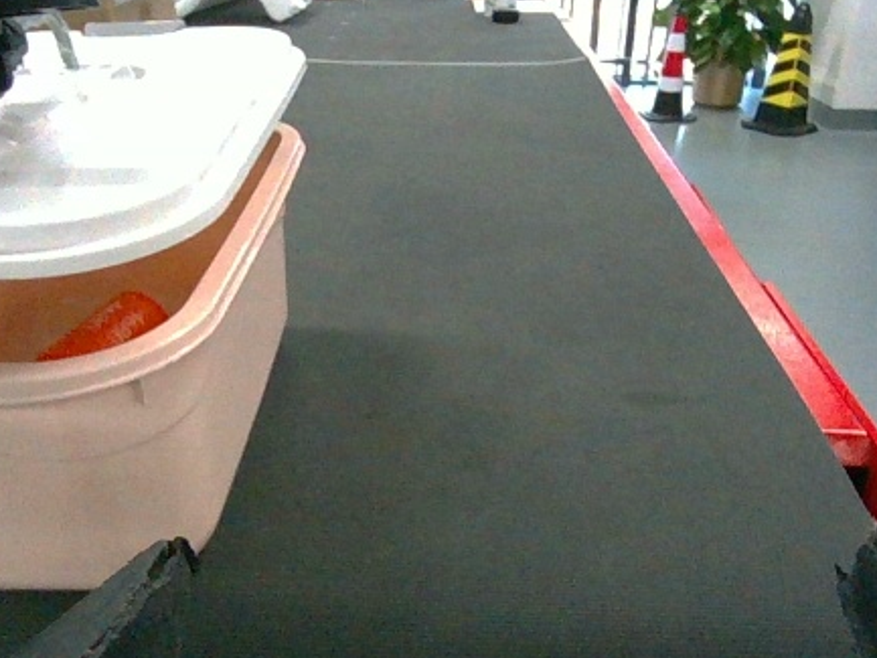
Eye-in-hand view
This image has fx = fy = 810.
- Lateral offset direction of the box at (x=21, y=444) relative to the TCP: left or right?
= left
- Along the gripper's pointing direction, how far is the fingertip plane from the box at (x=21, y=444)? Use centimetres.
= 17.9
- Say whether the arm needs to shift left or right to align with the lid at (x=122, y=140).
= left
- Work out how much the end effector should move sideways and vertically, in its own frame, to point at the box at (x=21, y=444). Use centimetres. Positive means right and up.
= [-17.4, -10.8]
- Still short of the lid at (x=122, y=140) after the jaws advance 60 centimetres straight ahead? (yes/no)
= no
